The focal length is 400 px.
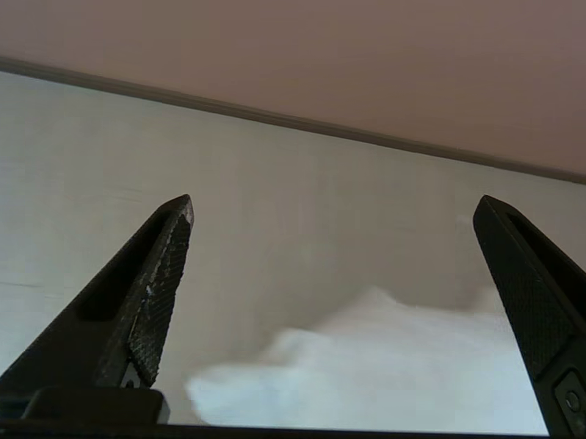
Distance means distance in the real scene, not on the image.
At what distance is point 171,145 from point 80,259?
1.127 ft

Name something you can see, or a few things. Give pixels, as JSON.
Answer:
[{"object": "duvet", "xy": [396, 372]}]

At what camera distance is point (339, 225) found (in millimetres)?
990

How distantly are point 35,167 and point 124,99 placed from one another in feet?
0.881

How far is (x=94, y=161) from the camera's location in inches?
35.79

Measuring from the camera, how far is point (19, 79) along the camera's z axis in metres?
0.928

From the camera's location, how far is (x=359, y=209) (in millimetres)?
1018

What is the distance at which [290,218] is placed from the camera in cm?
97.7

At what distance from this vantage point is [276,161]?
3.404ft

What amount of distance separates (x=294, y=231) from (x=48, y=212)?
53.4 cm

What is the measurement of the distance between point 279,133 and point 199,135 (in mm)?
205

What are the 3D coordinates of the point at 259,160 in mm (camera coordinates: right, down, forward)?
(-88, -153, 1028)

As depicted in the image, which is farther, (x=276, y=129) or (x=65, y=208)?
(x=276, y=129)

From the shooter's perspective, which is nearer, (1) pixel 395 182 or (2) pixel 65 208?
(2) pixel 65 208

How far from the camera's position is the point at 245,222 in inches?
37.19

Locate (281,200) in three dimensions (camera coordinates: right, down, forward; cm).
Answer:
(-2.8, -4.7, 99.6)

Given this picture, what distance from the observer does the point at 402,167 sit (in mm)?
1054
